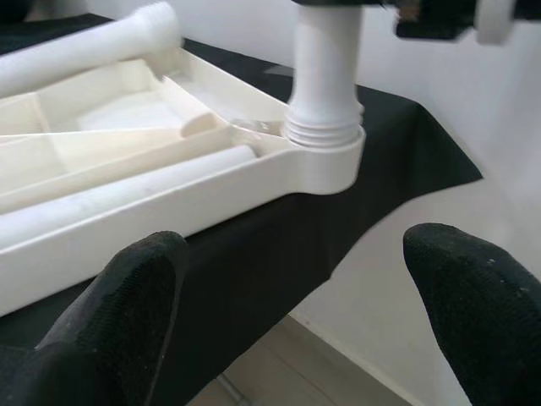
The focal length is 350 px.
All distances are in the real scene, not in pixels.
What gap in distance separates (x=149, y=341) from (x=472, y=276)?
7.1 cm

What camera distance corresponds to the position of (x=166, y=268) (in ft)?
0.28

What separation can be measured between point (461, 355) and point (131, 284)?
0.237 ft

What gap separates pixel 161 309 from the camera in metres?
0.08

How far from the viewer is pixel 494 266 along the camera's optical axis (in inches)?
2.81

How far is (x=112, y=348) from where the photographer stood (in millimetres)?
61

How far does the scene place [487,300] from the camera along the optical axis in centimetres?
6.9

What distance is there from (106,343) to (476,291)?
0.238ft

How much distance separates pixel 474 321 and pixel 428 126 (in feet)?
1.22

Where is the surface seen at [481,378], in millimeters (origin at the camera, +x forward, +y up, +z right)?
(70, -36, 42)

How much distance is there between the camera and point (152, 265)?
7.9cm

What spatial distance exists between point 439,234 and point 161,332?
7.4cm

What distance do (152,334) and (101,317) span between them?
0.058ft

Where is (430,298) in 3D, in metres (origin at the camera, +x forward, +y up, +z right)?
(0.087, -0.024, 0.039)

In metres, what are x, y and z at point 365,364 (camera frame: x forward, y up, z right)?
(0.870, -0.408, 0.228)

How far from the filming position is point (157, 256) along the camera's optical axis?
82 millimetres

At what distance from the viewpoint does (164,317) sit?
0.09 m

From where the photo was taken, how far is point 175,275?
0.09m
